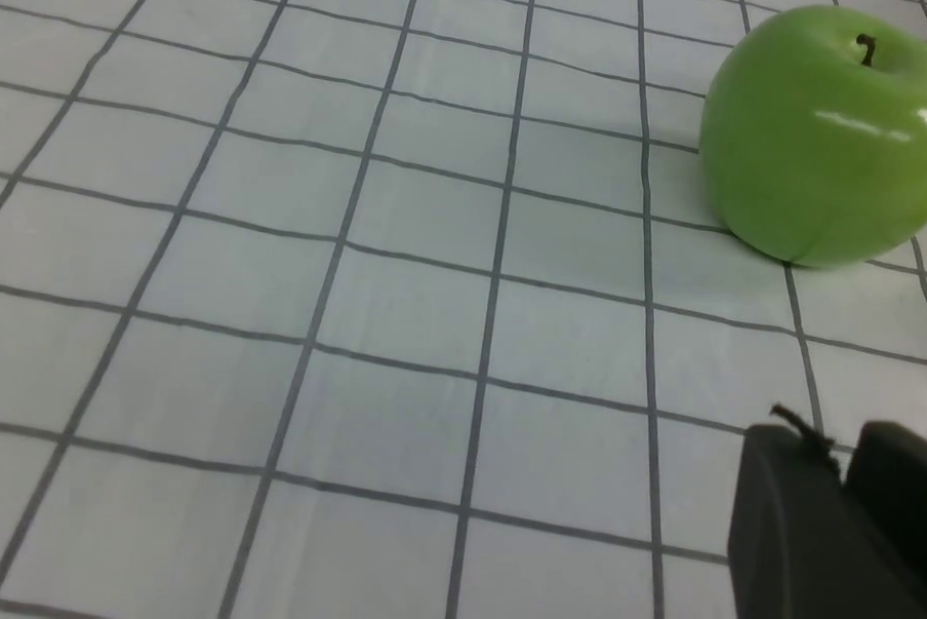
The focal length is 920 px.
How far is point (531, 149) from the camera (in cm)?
31.9
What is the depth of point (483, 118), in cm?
32.6
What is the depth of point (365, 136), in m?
0.308
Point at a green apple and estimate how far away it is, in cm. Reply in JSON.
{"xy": [835, 122], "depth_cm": 26.0}
